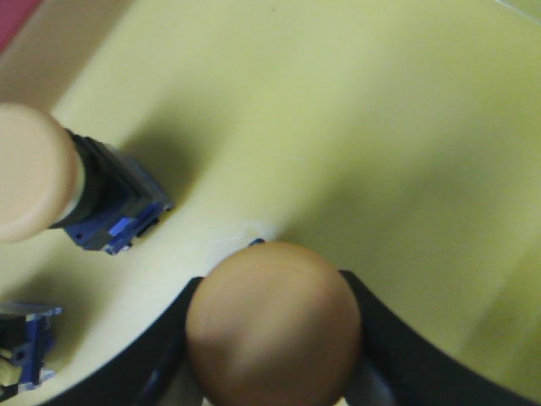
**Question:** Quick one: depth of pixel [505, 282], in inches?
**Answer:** 6.4in.

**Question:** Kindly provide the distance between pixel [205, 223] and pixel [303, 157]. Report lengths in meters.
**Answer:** My estimate is 0.051m.

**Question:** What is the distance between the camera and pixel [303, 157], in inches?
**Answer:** Depth: 7.0in.

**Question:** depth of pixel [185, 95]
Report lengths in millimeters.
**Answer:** Depth: 188mm.

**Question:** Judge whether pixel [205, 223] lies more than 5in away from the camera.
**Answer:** Yes

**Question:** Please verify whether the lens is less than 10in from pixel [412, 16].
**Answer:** Yes

